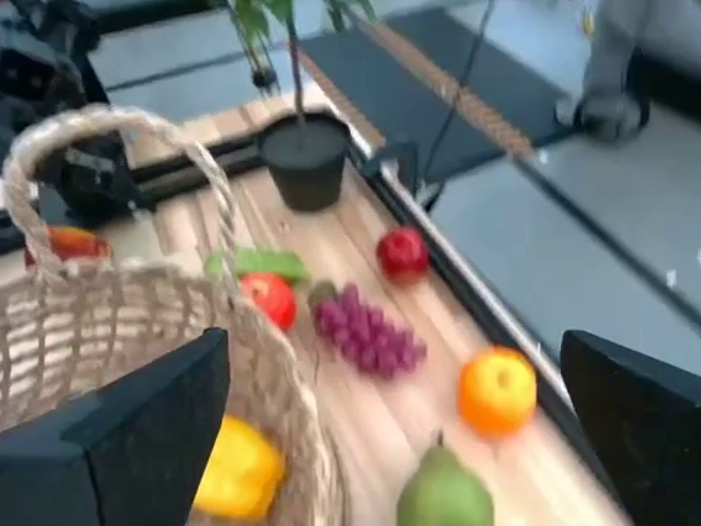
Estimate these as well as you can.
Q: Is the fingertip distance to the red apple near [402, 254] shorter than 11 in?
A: no
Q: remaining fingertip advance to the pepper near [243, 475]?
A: about 7.2 in
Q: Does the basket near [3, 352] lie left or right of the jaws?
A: left
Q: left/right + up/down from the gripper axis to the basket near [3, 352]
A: 11.5 in left, 5.5 in down
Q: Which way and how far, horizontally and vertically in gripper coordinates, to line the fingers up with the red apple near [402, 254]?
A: 1.5 in right, 4.8 in down
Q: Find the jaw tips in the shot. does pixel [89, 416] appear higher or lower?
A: lower
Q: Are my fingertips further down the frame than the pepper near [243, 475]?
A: no
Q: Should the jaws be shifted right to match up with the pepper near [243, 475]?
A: no
